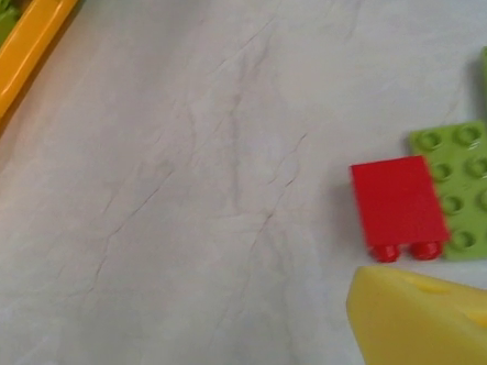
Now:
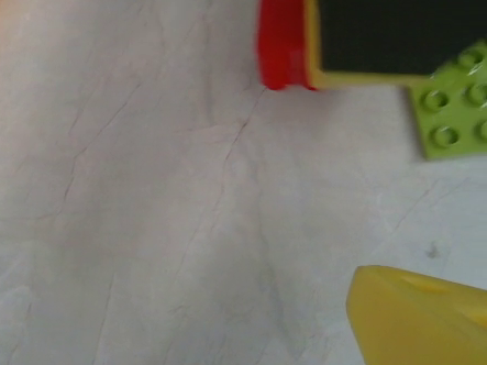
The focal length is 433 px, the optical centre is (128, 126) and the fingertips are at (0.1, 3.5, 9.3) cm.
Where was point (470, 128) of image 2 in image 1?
[483, 233]
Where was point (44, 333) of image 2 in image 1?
out of view
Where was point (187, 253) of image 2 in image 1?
[213, 338]
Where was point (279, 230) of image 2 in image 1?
[304, 321]
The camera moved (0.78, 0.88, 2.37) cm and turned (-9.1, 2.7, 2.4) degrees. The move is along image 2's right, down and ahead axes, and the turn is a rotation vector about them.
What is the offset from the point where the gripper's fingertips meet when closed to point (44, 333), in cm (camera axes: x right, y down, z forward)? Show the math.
Same point in image 1: out of view, so can't triangulate
Depth by eye ≈ 24.8 cm
Right of the camera ≈ -4.9 cm
Down from the camera ≈ 12.0 cm
From the fingertips = (right, down, depth) - fingertips = (-4.9, 12.0, 24.8) - (0.1, 3.5, 9.3) = (-5.0, 8.5, 15.5) cm
If I closed now, would that point be between the fingertips? no
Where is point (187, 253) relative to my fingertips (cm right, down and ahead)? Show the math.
Same point in image 1: (213, 338)
Lens distortion: small
Corrected for the turn = (213, 338) rotated by (9.1, -2.7, -2.4) degrees = (194, 254)
Parallax in x = 194 - 187 = 7 px, too small to triangulate
Depth by eye ≈ 22.5 cm
Right of the camera = (x - centre x) × depth / focal length = (187 - 128) × 22.5 / 433 = 3.1 cm
Down from the camera = (y - centre y) × depth / focal length = (253 - 126) × 22.5 / 433 = 6.6 cm
From the fingertips = (right, down, depth) - fingertips = (3.1, 6.6, 22.5) - (0.1, 3.5, 9.3) = (3.0, 3.1, 13.2) cm
If I closed now, would that point be between the fingertips? no
